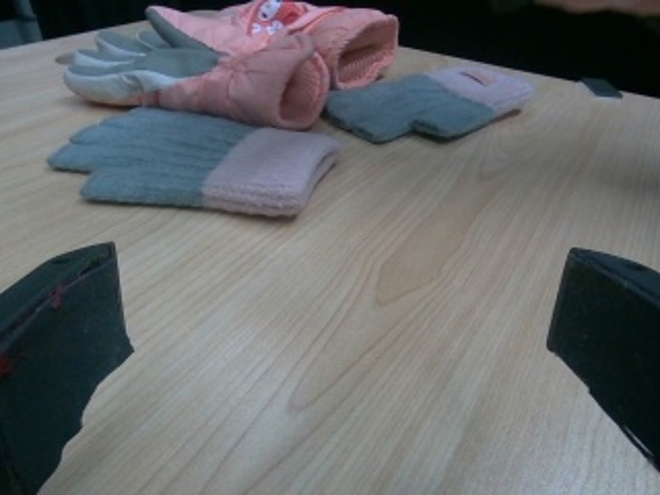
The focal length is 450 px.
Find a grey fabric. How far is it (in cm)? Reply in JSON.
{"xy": [380, 110], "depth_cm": 31.5}
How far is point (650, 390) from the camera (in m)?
0.069
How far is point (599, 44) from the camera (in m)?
0.420
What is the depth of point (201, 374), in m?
0.149
